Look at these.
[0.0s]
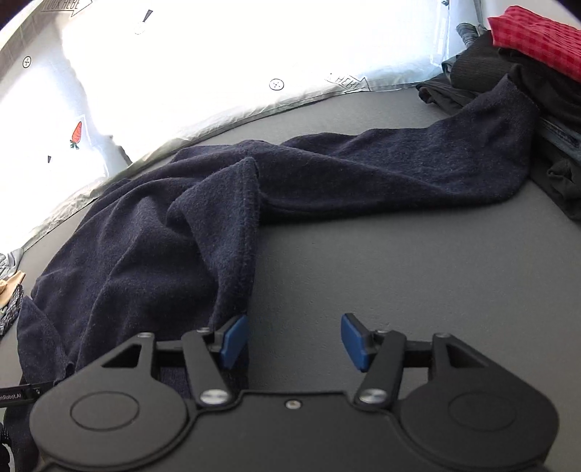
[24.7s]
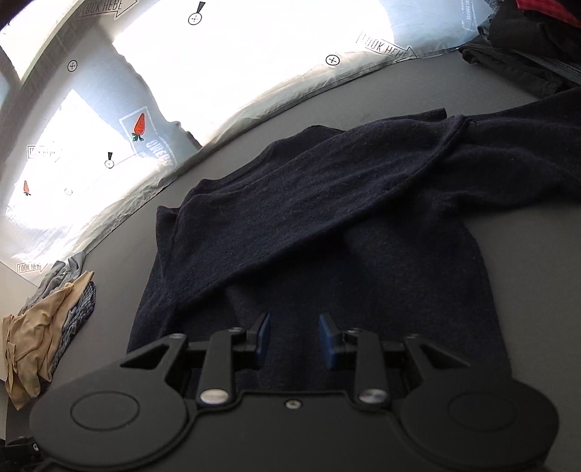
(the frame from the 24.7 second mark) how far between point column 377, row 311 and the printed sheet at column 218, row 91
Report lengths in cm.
Roughly 52.7 centimetres

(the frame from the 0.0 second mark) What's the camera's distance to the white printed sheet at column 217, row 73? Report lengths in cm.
Roughly 41.6 centimetres

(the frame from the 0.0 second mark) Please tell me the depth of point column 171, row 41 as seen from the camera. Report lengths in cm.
Roughly 33.4 centimetres

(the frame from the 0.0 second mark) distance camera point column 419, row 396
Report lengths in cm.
Roughly 5.2 centimetres

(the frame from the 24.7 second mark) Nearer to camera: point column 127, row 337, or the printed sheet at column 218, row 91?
Point column 127, row 337

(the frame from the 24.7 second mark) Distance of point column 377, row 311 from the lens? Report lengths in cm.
Roughly 18.6 centimetres

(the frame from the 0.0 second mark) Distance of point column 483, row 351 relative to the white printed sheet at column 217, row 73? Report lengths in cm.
Roughly 56.3 centimetres

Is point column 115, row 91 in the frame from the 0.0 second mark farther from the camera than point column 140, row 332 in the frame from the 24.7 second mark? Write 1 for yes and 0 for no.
1

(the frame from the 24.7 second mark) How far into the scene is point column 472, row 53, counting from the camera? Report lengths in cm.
Roughly 30.4 centimetres

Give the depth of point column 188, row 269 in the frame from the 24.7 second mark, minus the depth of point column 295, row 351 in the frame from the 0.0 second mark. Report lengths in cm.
11.2 centimetres

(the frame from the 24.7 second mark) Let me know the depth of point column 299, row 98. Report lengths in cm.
Roughly 51.1 centimetres

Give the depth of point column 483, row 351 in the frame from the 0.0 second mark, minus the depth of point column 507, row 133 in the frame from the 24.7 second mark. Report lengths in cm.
-6.2 centimetres

